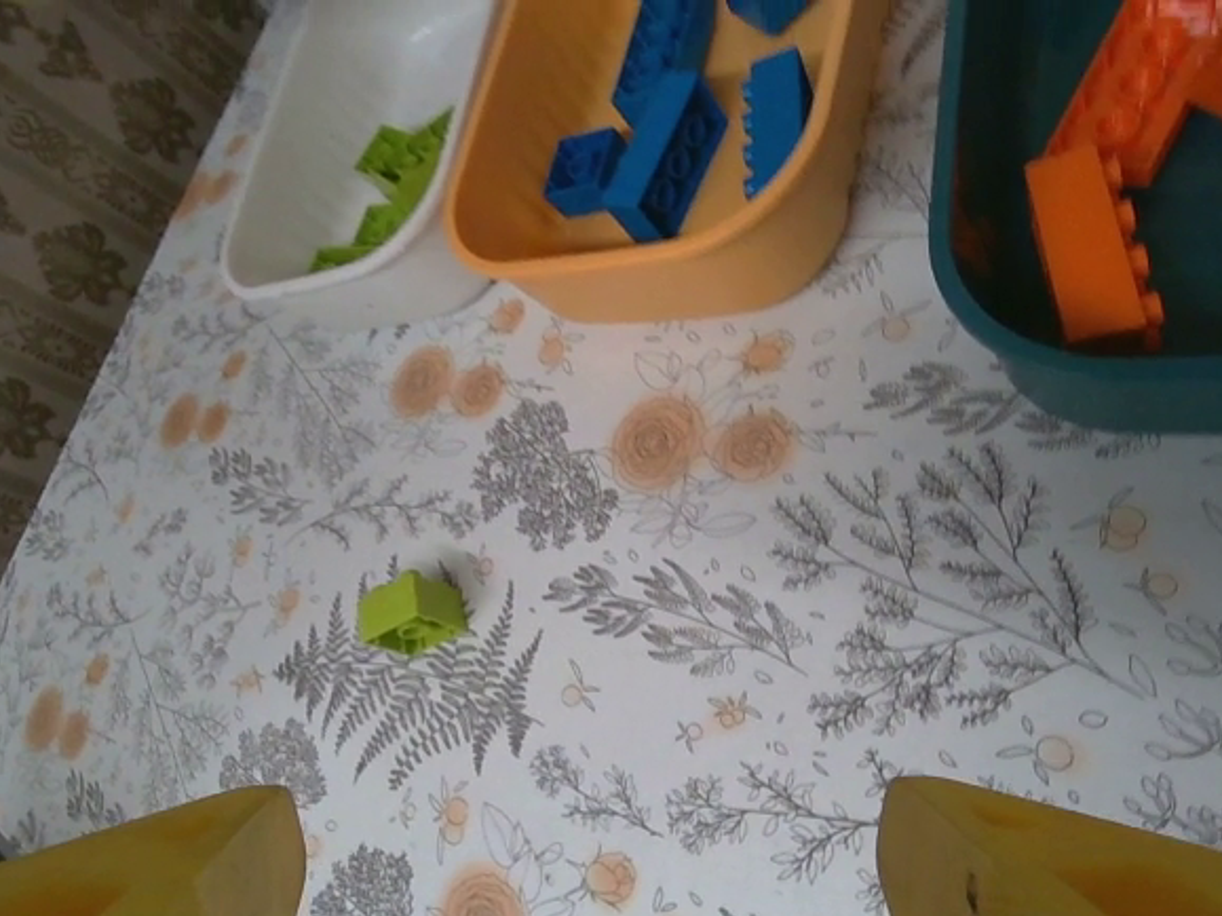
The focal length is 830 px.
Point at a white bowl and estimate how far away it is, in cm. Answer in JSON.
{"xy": [370, 62], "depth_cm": 50.8}
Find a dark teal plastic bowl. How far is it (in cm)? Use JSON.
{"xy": [1018, 58], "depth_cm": 28.5}
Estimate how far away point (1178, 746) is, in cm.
21.1
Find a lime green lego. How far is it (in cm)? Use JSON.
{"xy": [412, 613], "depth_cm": 32.7}
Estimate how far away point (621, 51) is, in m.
0.41
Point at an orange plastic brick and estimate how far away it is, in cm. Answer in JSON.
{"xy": [1096, 269], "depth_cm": 22.8}
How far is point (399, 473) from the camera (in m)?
0.41
